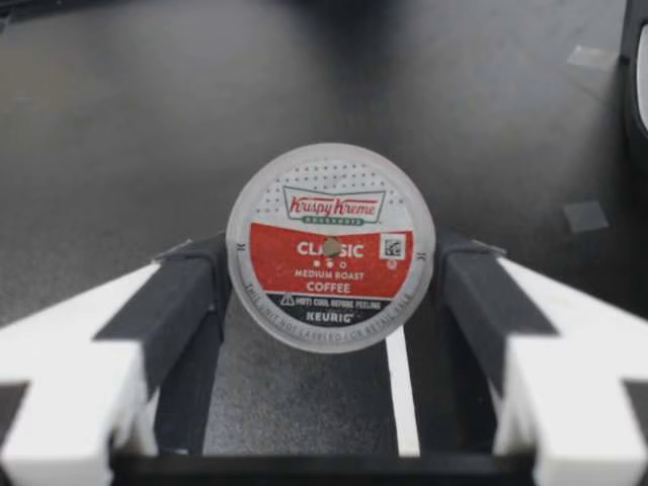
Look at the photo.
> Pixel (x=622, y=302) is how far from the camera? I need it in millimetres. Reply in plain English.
The distance from the camera to pixel (x=622, y=302) is 306 millimetres.
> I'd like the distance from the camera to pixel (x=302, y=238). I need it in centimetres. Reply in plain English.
The camera is separated from pixel (x=302, y=238) by 11.7 centimetres.
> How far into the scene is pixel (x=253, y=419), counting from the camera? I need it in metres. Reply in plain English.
The range from the camera to pixel (x=253, y=419) is 0.298 metres.
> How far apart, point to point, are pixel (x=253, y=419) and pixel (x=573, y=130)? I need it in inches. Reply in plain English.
In the real scene, pixel (x=253, y=419) and pixel (x=573, y=130) are separated by 9.7 inches, point to point.
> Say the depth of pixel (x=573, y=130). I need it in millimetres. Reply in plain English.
Relative to the camera, pixel (x=573, y=130) sits at a depth of 377 millimetres.
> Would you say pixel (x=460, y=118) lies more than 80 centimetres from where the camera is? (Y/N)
N
